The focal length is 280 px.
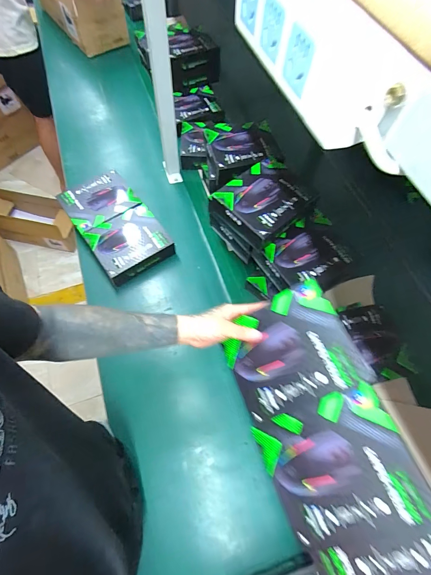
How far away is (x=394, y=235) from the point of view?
0.868 metres

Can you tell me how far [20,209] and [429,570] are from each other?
1.914 meters

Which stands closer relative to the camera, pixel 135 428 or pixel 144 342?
pixel 144 342

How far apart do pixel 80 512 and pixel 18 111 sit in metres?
2.049

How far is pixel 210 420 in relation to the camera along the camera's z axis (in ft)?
2.066

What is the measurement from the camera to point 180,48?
92.9cm

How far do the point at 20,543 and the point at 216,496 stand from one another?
418mm

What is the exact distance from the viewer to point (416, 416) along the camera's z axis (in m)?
0.615

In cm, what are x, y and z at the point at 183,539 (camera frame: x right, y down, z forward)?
(-5.9, 46.2, 52.2)

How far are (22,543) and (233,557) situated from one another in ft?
1.450

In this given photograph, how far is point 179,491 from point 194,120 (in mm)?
1059

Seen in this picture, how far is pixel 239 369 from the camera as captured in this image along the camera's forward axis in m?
0.453

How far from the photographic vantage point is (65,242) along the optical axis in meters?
1.477

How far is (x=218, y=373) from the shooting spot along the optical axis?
66.6cm

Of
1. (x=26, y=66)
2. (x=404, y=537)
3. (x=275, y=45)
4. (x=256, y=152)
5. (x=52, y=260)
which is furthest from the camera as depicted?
(x=52, y=260)

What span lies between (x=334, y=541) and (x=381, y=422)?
6.45 inches

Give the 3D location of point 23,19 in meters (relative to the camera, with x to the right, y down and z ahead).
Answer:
(-0.635, -0.888, 0.940)

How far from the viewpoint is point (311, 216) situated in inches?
25.46

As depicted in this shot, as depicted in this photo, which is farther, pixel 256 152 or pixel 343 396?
pixel 256 152

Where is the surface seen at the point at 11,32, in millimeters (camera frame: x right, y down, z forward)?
(-674, -841, 937)

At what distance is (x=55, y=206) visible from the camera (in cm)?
148.6

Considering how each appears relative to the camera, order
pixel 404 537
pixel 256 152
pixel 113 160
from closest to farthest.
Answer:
1. pixel 404 537
2. pixel 256 152
3. pixel 113 160

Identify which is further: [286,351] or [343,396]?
[286,351]
